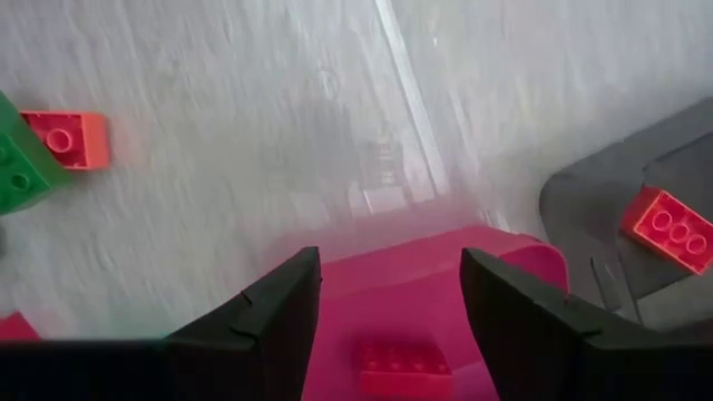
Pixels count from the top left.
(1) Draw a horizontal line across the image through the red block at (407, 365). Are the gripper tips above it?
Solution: Yes.
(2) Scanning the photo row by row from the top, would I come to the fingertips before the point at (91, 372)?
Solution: Yes.
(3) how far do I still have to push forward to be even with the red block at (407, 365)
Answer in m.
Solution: 0.098 metres.
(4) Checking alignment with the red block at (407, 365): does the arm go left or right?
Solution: Right.
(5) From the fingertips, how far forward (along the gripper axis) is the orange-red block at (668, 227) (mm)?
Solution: 124 millimetres.
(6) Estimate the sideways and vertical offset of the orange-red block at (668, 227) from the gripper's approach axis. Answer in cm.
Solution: Right: 20.1 centimetres, then down: 4.7 centimetres.
